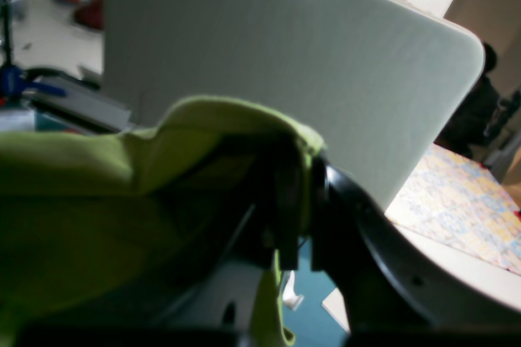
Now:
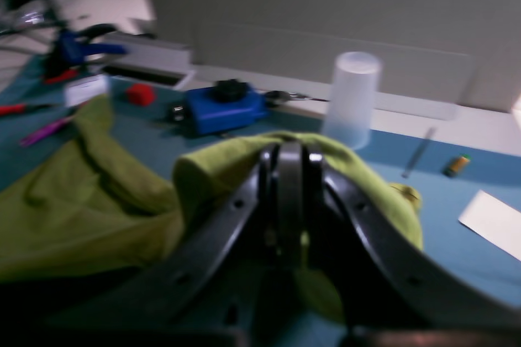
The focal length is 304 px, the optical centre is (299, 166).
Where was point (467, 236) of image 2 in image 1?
[320, 314]
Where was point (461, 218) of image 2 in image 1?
[324, 301]
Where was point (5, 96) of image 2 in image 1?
out of view
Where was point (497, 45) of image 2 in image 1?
[369, 171]
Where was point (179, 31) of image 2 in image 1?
[126, 94]
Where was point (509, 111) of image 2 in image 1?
hidden
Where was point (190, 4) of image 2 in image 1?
[143, 77]
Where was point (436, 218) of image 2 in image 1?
[301, 296]
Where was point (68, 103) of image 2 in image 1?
out of view
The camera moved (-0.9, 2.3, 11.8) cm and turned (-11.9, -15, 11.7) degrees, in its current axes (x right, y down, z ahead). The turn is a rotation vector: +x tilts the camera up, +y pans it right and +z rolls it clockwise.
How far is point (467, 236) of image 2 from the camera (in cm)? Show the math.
Match in image 1: (320, 314)
Lens distortion: small
Without the rotation = (320, 314) rotated by (11.9, 15, -11.7) degrees = (422, 234)
Disparity in x = 422 - 467 = -45 px
Pixels from centre = 422 - 299 = 123 px
Depth = (focal length * move right - pixels from centre * move ahead) / disparity = (304 * (-0.9) - 123 * 11.8) / (-45) = (-273.6 - 1451.4) / (-45) = -1725 / (-45) = 38.3 cm
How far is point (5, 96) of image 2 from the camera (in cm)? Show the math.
Match in image 1: out of view, so can't triangulate
Depth by eye: about 53.5 cm
